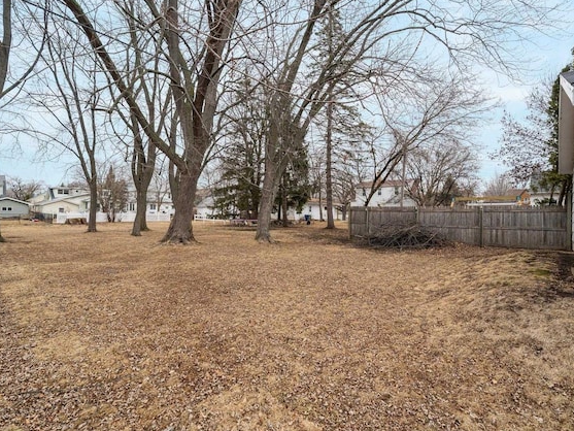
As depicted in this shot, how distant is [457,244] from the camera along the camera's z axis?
10.6 meters

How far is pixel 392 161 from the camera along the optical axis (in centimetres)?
1708

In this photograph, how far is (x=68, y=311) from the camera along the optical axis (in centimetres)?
404

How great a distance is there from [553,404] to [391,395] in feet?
3.38

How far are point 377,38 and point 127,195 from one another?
112ft

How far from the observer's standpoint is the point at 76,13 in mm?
5221

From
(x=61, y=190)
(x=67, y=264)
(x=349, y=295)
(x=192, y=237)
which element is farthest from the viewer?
(x=61, y=190)

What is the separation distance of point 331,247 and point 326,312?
686 centimetres

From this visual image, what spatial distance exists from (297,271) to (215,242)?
18.4 ft

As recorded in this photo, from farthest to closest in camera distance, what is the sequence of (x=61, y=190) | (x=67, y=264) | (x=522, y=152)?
(x=61, y=190), (x=522, y=152), (x=67, y=264)

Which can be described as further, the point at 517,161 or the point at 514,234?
the point at 517,161

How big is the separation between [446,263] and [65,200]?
42941 mm

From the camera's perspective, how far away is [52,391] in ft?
7.84

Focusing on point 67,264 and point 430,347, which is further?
point 67,264

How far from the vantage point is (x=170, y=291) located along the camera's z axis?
4987 mm

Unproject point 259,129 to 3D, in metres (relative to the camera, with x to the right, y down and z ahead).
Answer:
(-1.24, -3.84, 14.62)

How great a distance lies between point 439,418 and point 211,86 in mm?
8497

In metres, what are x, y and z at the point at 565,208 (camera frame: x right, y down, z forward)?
(7.78, -0.19, 9.00)

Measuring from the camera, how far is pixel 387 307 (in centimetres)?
437

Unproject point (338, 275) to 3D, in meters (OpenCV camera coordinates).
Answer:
(0.99, 1.15, 6.23)

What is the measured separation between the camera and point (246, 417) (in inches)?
84.5

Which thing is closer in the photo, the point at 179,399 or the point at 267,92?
the point at 179,399

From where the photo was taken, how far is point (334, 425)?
2067mm
